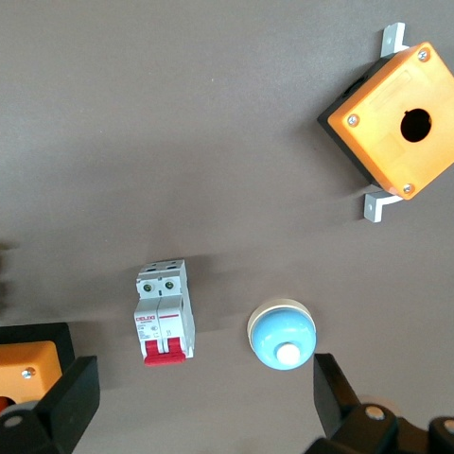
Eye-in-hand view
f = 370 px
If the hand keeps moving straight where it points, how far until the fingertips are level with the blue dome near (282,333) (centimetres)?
15.0
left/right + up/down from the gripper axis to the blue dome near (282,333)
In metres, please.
0.058 to the right, 0.049 down
